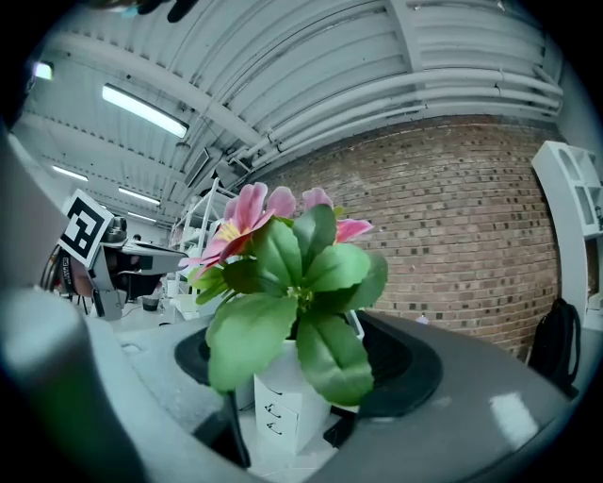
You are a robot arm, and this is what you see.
**Where in the image do you see any flowers, and how far from the camera (in centimetres)?**
column 282, row 282, 9.2cm

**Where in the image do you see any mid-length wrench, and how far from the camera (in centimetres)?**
Not in frame

